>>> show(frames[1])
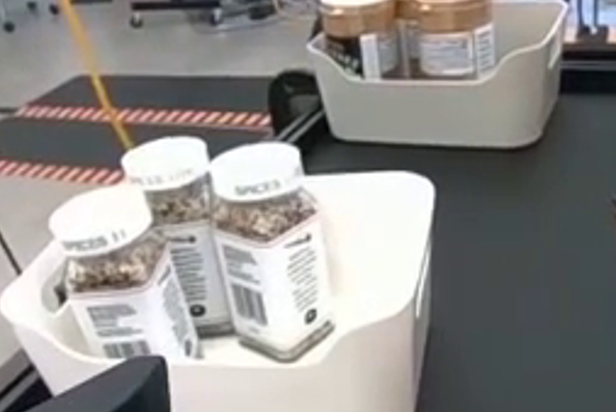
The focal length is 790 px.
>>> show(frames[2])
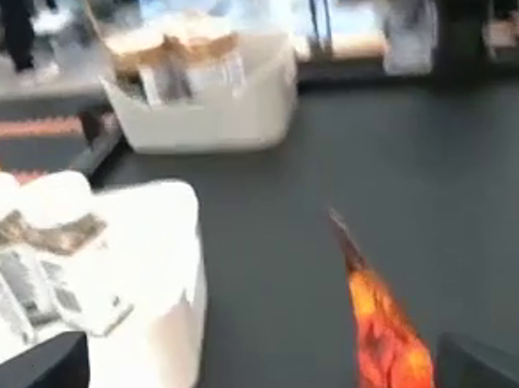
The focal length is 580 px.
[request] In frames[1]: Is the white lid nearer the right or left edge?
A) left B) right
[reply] A)
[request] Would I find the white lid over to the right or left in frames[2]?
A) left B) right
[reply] A)
